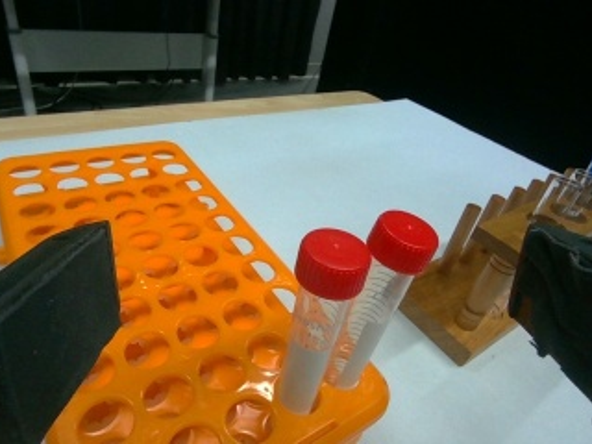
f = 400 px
Is the point at [426, 234] farther from the camera than the point at [481, 219], or is it the other way around? -> point at [481, 219]
How much extra distance from the camera does the point at [6, 132] have compared with the point at [348, 370]? Answer in cm. Round it. Number only. -> 23
The point at [232, 126] from the point at [481, 219], distance? Answer in cm. Round it. Number only. -> 29
The point at [232, 126] is how far from the camera? Answer in cm. Round it. Number only. -> 47
Could you tell me how far apart the point at [0, 26] and the point at [426, 234] really are? Answer in cm. Round it. Number only. -> 218
The point at [189, 300] is how far from the camera? Answer in cm. Round it. Number only. -> 19
What's the z-distance of the point at [0, 26] from the camera? Answer in cm. Round it. Number only. -> 165
